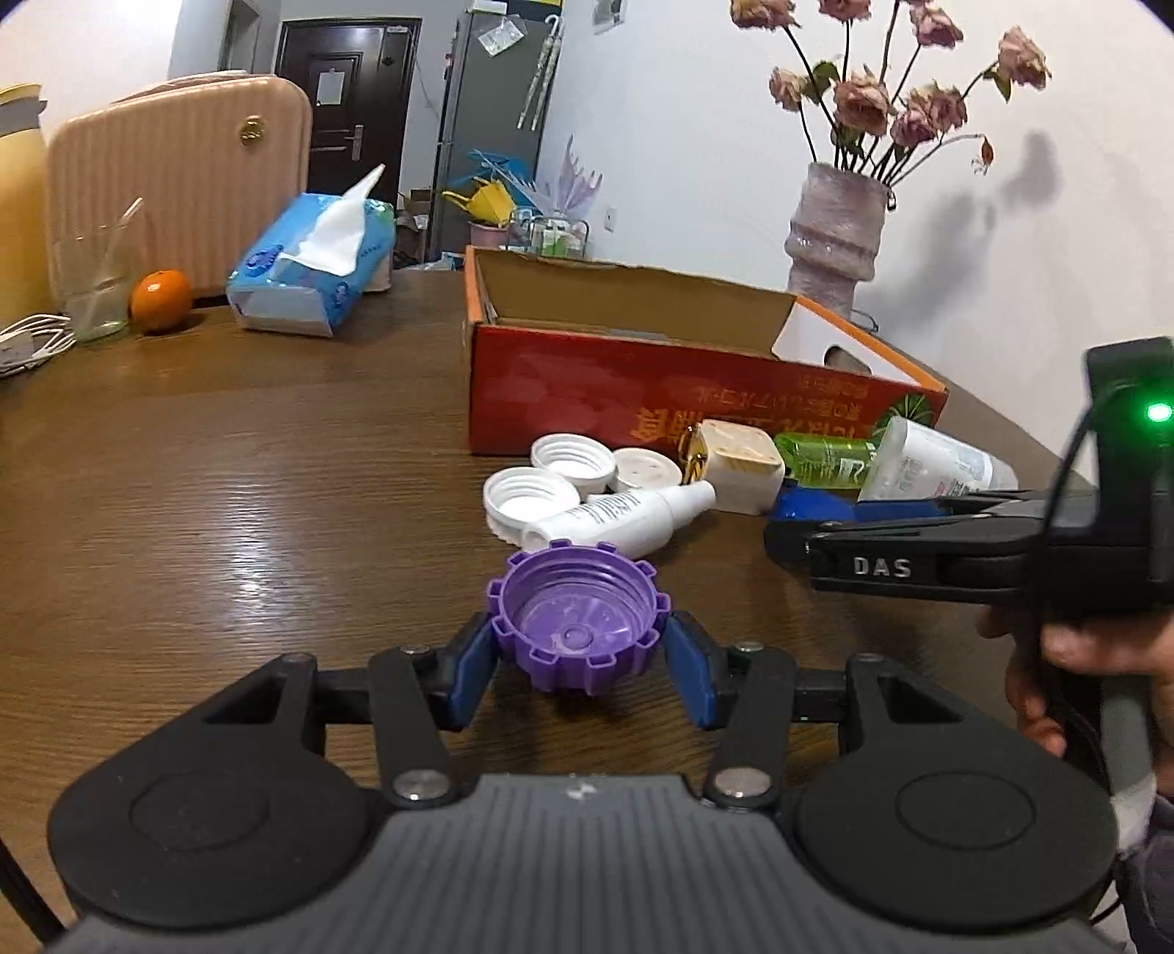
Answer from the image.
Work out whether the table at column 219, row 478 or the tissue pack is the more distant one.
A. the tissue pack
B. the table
A. the tissue pack
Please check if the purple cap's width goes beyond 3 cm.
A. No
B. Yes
B. Yes
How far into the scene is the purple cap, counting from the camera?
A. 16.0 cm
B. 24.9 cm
A. 16.0 cm
